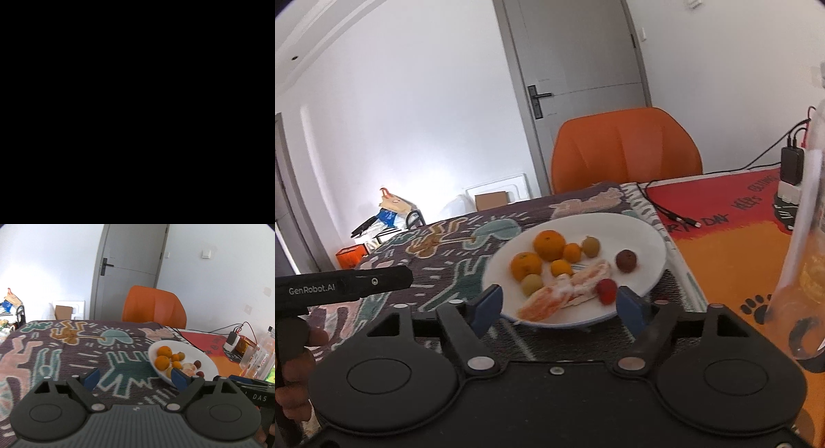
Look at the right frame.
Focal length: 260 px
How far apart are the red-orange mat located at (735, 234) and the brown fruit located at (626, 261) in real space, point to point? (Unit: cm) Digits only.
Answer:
19
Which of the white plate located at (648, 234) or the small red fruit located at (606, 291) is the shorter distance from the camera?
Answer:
small red fruit
